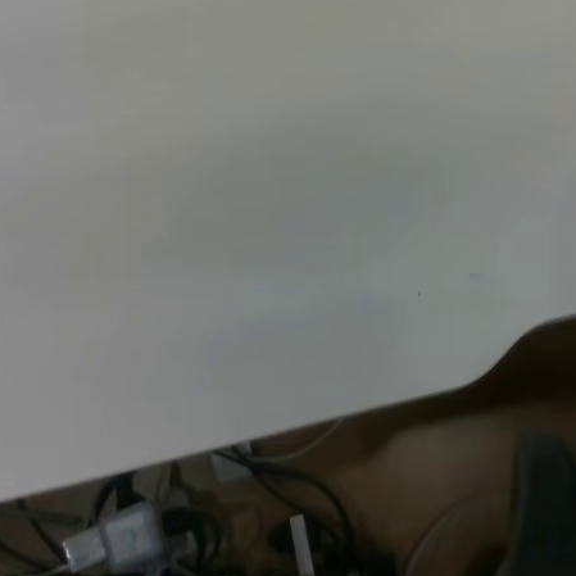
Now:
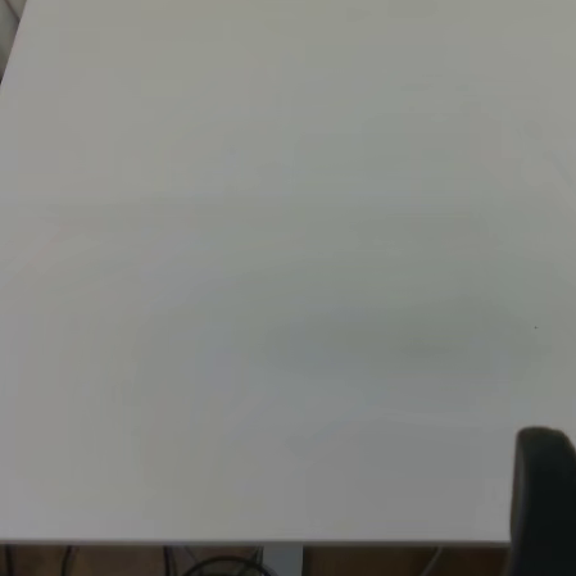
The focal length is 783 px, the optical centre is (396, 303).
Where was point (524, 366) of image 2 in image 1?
[403, 214]
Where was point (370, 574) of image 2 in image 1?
hidden
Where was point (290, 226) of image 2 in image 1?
[110, 109]
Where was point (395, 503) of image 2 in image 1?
[301, 387]
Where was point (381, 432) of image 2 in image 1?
[270, 319]
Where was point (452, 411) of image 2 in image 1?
[339, 279]
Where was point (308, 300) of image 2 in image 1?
[155, 192]
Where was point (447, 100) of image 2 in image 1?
out of view
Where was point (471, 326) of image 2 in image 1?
[340, 183]
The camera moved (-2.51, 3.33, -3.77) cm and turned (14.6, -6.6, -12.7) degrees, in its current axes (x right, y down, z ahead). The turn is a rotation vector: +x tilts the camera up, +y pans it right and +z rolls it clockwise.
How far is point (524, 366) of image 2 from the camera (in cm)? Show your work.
In image 1: (403, 214)
Lens distortion: small
Without the rotation = (403, 214) rotated by (-14.6, 6.6, 12.7) degrees = (491, 427)
Parallax in y = 427 - 366 = 61 px
Pixels from centre = 427 - 303 = 124 px
Depth = (focal length * move down - pixels from centre * move ahead) / parallax = (783 * 3.33 - 124 * (-3.77)) / 61 = (2607.39 - (-467.48)) / 61 = 3074.87 / 61 = 50.4 cm
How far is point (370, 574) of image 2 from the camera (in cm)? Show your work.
In image 1: hidden, so can't triangulate
Depth ~ 128.4 cm
